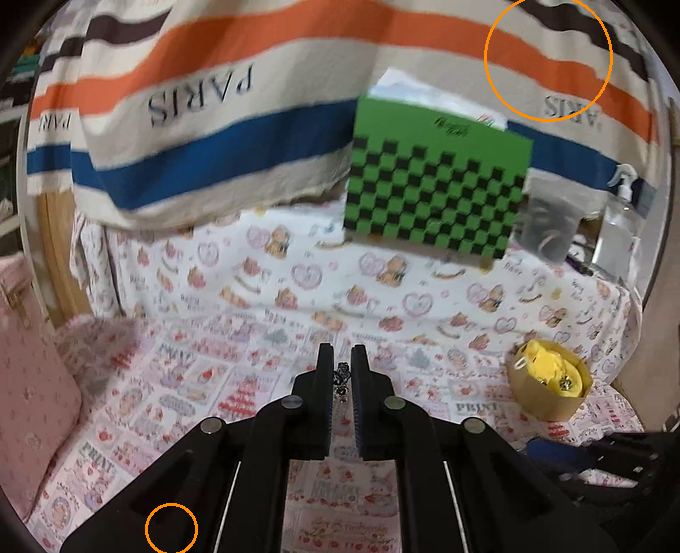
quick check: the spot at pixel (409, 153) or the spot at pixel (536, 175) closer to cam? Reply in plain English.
The spot at pixel (409, 153) is the nearer one.

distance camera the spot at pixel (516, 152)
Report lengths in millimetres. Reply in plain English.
Depth: 182 mm.

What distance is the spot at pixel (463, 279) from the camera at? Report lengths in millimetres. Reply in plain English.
Maybe 276 mm.

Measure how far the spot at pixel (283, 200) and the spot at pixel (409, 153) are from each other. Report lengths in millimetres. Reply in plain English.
Somewhere around 155 mm.

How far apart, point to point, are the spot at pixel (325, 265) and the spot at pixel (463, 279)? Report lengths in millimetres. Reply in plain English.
Best guess: 159 mm.

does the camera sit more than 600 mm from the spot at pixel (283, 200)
no

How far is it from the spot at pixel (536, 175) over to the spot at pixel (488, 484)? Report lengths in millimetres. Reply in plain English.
421 mm

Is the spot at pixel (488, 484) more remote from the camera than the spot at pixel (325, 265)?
no

